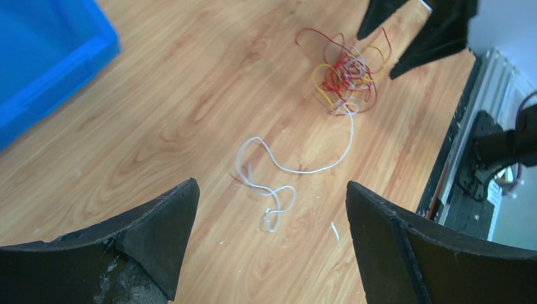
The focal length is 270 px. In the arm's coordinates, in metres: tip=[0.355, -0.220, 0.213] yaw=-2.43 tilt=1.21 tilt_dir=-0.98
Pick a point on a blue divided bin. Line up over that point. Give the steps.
Blue divided bin: pixel (58, 36)
Going straight down, the gripper lands at: (218, 214)
Error right in the image ≈ -0.200 m
Error up in the image ≈ 0.191 m
Image right, in the arm's axes = (cos(yaw), sin(yaw)) = (cos(-2.43), sin(-2.43)) = (-0.757, -0.653)
Image up, in the arm's axes = (-sin(yaw), cos(yaw)) = (0.653, -0.757)
Move = error right × image right + error up × image up = -0.200 × (-0.757, -0.653) + 0.191 × (0.653, -0.757) = (0.276, -0.014) m
Goal = tip + move = (0.355, -0.220) + (0.276, -0.014) = (0.631, -0.234) m
Distance to move = √(0.276² + (-0.014)²) = 0.276 m
Lined up already (within 0.02 m)? 0.276 ≥ 0.02, so no
